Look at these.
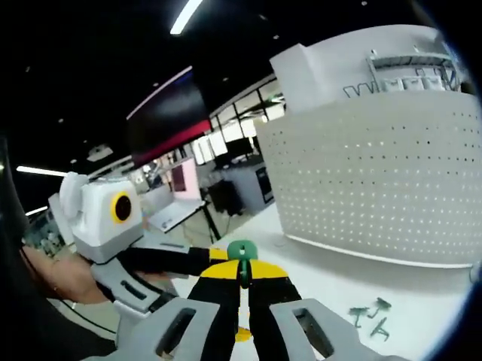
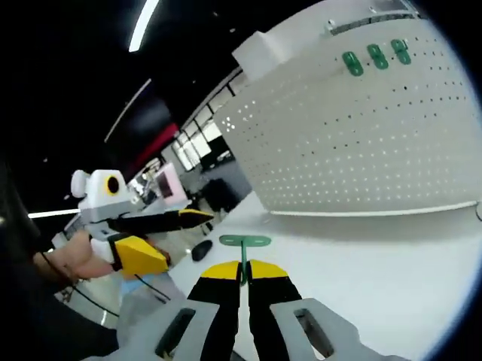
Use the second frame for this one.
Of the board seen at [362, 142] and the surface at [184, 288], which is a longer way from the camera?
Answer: surface at [184, 288]
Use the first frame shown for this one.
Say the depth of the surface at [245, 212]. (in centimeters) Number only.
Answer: 283.6
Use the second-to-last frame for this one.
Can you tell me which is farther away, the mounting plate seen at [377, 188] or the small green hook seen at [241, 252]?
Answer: mounting plate
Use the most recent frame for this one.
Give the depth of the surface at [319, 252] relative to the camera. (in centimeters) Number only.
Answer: 29.4
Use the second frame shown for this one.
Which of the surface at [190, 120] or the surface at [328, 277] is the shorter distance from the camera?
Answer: surface at [328, 277]
